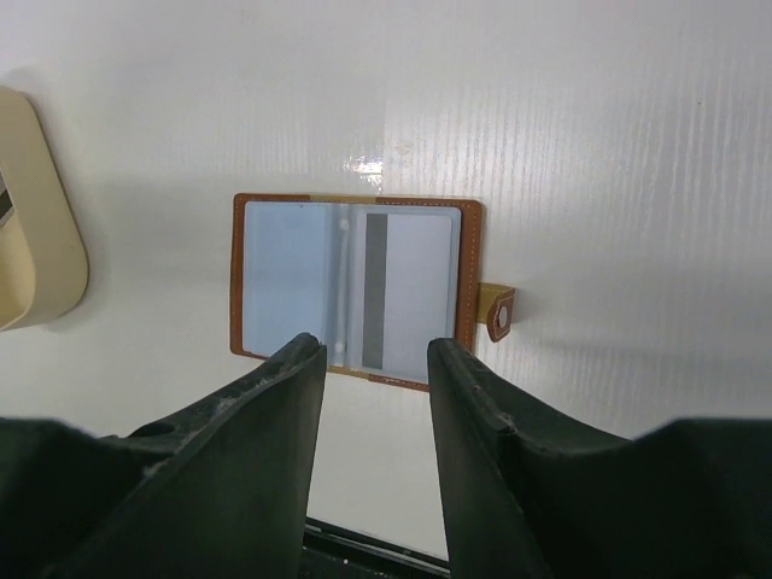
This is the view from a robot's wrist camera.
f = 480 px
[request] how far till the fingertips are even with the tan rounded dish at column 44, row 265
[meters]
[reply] 0.139
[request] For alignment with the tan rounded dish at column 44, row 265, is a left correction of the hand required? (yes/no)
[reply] yes
